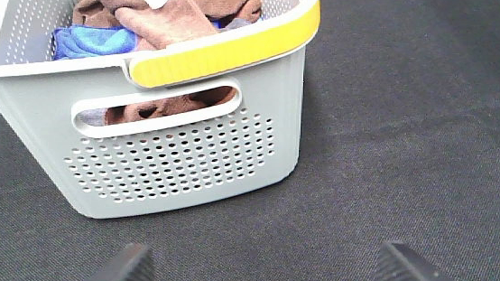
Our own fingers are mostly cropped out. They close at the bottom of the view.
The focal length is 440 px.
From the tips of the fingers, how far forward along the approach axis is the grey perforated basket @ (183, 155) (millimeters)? About 238 millimeters
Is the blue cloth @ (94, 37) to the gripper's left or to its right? Left
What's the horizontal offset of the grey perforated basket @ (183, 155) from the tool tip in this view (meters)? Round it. 0.06 meters to the left
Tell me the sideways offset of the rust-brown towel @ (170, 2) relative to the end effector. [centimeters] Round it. 9 centimeters to the left
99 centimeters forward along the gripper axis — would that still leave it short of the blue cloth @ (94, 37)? No
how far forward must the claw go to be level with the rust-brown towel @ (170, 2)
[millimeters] About 389 millimeters
